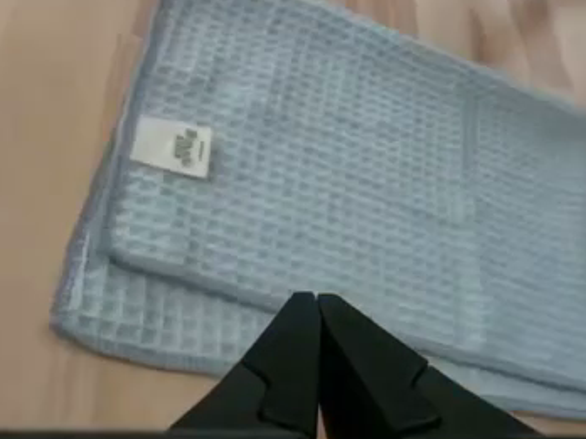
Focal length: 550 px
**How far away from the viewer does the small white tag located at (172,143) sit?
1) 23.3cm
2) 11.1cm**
1

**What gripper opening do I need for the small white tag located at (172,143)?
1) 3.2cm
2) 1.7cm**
1

